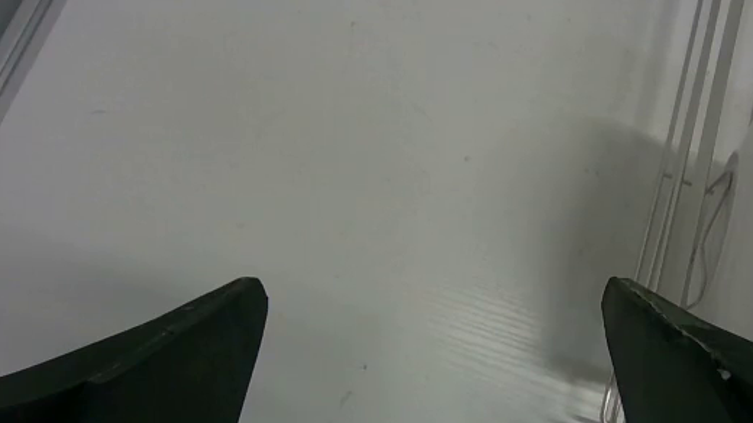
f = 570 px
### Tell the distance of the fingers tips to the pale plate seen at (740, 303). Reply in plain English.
164 millimetres, roughly.

